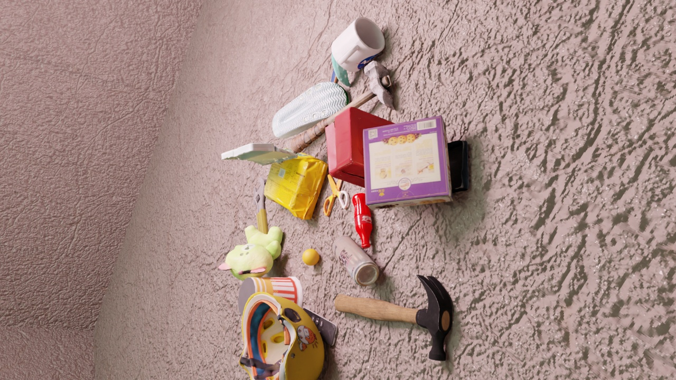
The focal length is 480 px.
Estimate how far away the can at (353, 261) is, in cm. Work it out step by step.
Opposite edges: (336, 239), (374, 283)
True span across the line of sight ≈ 11.7 cm
Span in the image = √((374 − 336)² + (283 − 239)²) = 58 px
Depth = focal length × true span / span in the image = 480 × 11.7 / 58 = 96.8 cm
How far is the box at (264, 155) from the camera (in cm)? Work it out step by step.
Opposite edges: (221, 154), (297, 156)
True span across the line of sight ≈ 19.6 cm
Span in the image = √((297 − 221)² + (156 − 154)²) = 76 px
Depth = focal length × true span / span in the image = 480 × 19.6 / 76 = 123.8 cm
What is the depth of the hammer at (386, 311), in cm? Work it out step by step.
Opposite edges: (335, 297), (446, 355)
True span across the line of sight ≈ 23.5 cm
Span in the image = √((446 − 335)² + (355 − 297)²) = 125 px
Depth = focal length × true span / span in the image = 480 × 23.5 / 125 = 90.2 cm
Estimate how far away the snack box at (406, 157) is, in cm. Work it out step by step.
Opposite edges: (408, 121), (408, 205)
True span across the line of sight ≈ 14.6 cm
Span in the image = 205 − 121 = 84 px
Depth = focal length × true span / span in the image = 480 × 14.6 / 84 = 83.4 cm
